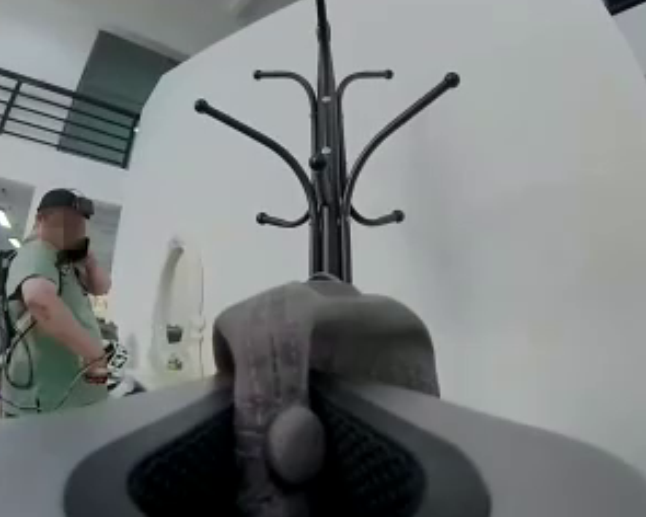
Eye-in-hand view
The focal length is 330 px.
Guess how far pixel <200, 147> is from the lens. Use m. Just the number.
1.65

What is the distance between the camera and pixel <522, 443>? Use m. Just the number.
0.07

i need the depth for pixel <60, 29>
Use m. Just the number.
3.07

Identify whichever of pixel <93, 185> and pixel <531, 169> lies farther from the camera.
pixel <93, 185>

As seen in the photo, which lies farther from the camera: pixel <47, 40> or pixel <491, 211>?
pixel <47, 40>

